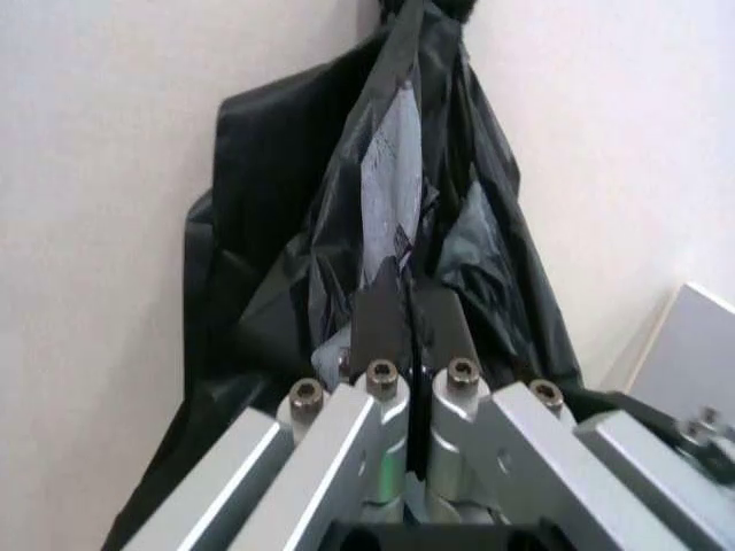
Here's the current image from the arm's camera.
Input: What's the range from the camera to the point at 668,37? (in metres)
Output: 0.384
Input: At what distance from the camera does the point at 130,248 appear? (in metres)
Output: 0.267
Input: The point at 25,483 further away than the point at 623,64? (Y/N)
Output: N
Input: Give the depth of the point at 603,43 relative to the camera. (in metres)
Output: 0.357
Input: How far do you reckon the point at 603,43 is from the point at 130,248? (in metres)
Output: 0.442
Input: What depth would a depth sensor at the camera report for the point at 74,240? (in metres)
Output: 0.251
